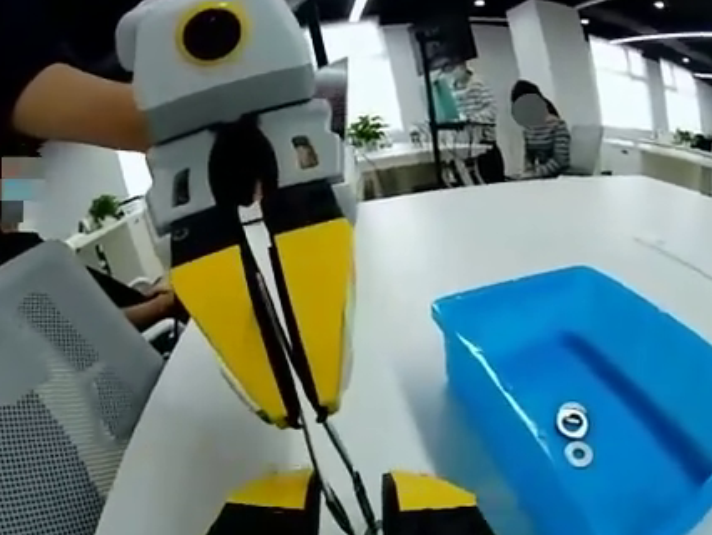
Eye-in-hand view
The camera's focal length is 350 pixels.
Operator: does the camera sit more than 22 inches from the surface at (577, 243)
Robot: no
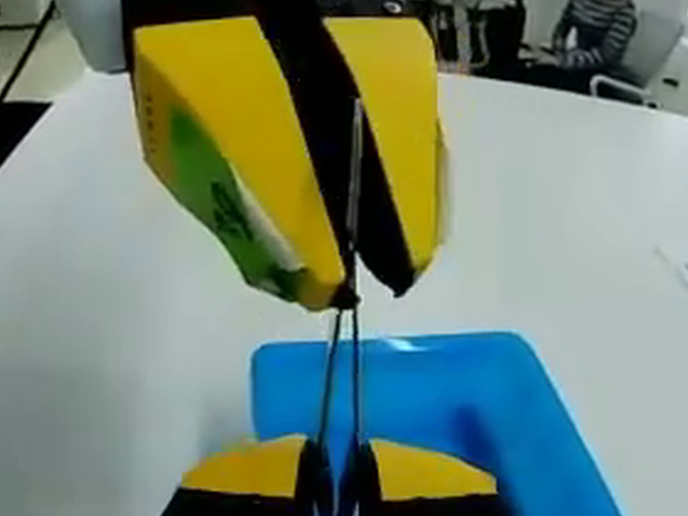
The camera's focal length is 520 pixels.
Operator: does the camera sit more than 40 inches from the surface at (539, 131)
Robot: no
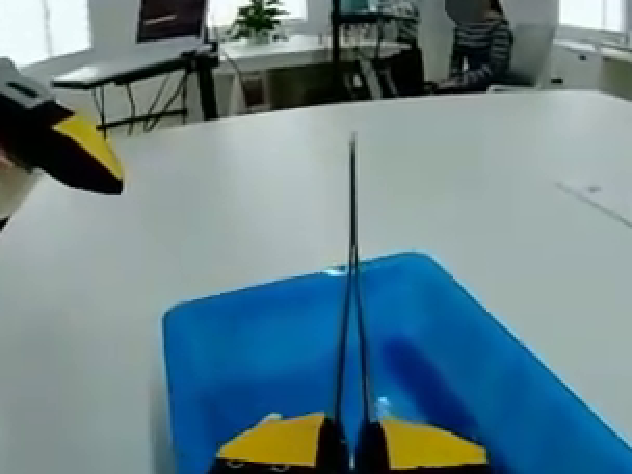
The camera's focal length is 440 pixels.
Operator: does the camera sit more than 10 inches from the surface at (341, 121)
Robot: yes
